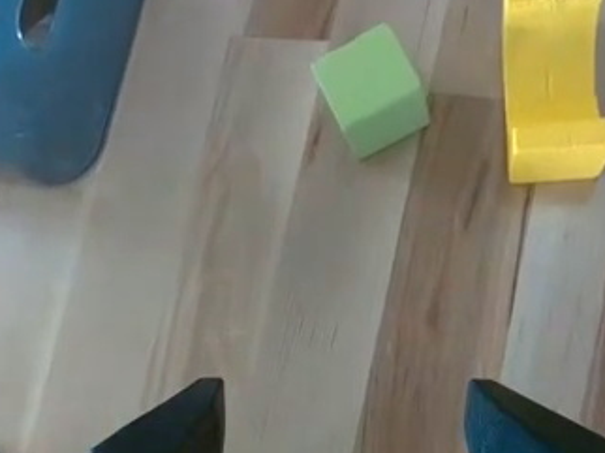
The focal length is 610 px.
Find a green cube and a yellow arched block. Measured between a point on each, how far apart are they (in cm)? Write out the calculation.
Green cube: at (369, 89), depth ≈ 20.8 cm
Yellow arched block: at (555, 76), depth ≈ 21.0 cm
Gap across the image ≈ 6.5 cm
Depth gap = 21.0 - 20.8 = 0.2 cm
Total distance = √(gap across the image² + depth gap²) = √(6.5² + 0.2²) = 6.5 cm
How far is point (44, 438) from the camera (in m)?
0.255
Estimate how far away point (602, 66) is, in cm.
21.6
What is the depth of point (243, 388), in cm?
23.4
